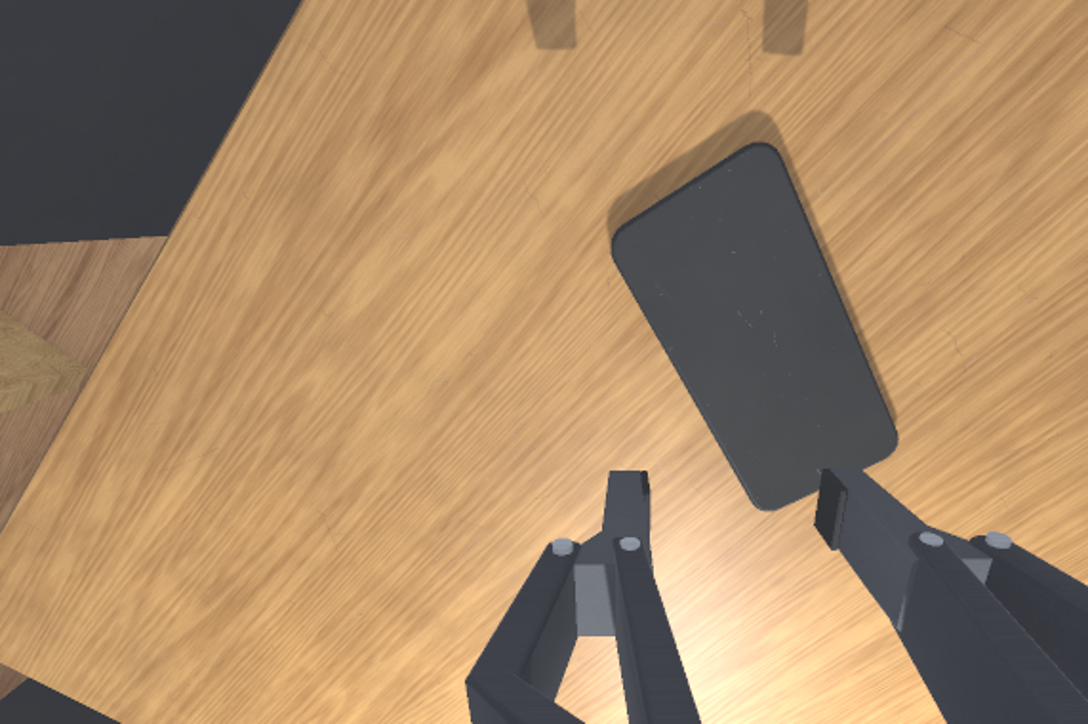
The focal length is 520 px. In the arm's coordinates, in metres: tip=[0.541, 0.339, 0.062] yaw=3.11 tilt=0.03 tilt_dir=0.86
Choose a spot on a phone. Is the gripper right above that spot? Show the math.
Phone: at (757, 326)
Spot straight below the gripper: (693, 399)
Offset right in the picture: about 0.024 m
Offset up in the picture: about 0.036 m
Picture right, in the arm's axes = (cos(yaw), sin(yaw)) = (cos(3.11), sin(3.11)) = (-1.000, 0.032)
Picture up, in the arm's axes = (-sin(yaw), cos(yaw)) = (-0.032, -1.000)
Move = offset right * picture right + offset up * picture up = 0.024 * (-1.000, 0.032) + 0.036 * (-0.032, -1.000) = (-0.025, -0.035) m
Target = tip + move = (0.541, 0.339) + (-0.025, -0.035) = (0.516, 0.304) m
Length of the move = sqrt((-0.025)^2 + (-0.035)^2) = 0.043 m
Lined up (within 0.02 m)? 0.043 >= 0.02, so no
